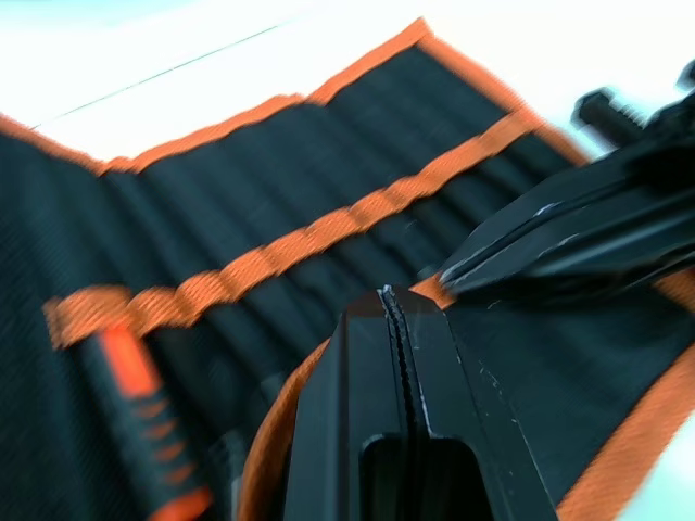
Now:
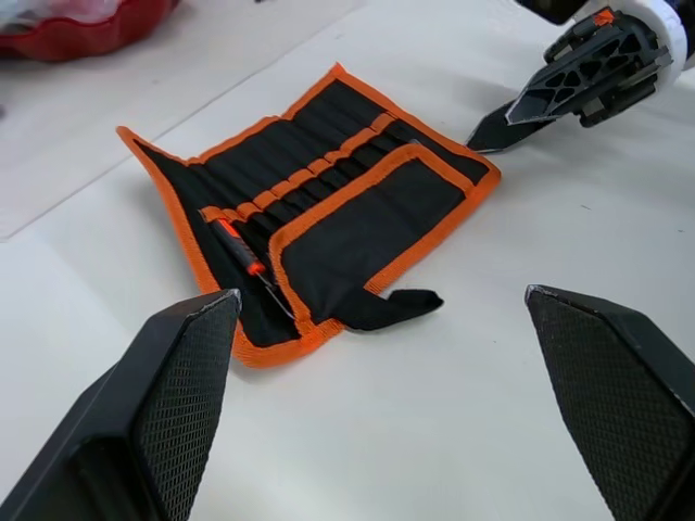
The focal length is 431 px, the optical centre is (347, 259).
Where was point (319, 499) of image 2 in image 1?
out of view
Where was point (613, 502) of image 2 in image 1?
on the gripper
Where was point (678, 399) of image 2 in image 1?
on the gripper
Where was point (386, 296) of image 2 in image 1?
out of view
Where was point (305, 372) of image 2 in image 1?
out of view
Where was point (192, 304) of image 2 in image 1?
on the gripper
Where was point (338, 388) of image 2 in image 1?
out of view
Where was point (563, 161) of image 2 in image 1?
out of view
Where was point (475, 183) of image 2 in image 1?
out of view
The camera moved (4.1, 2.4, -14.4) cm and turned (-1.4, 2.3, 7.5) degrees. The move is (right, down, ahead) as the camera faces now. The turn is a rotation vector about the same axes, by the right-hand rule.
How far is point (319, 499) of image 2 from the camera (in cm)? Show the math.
Same point in image 1: out of view, so can't triangulate
Depth by eye: about 16.5 cm
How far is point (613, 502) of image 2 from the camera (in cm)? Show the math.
Same point in image 1: it moves with the camera, so can't triangulate
Depth by eye: about 7.1 cm
